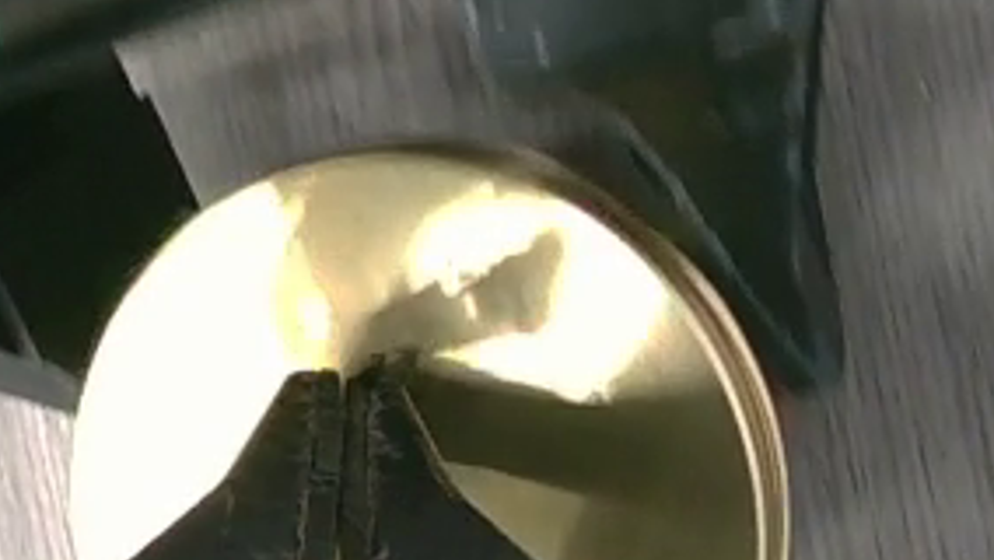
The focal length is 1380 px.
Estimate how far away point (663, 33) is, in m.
0.085
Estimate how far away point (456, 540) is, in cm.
9.8
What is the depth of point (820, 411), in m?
0.198
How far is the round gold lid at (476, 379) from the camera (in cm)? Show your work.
True size ~ 7.7 cm
Edges: (97, 354), (767, 399)
Size in pixels = sqrt((767 - 97)**2 + (399 - 354)**2) = 672 px
Distance = focal length * true size / size in pixels = 1380 * 7.7 / 672 = 15.8 cm
